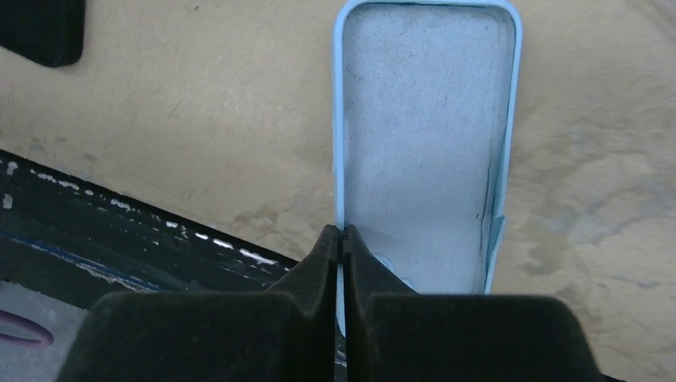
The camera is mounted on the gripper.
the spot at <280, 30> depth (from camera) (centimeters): 16.2
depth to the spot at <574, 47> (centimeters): 14.7
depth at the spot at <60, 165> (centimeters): 21.9
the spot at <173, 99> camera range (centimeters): 18.6
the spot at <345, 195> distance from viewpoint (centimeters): 16.4
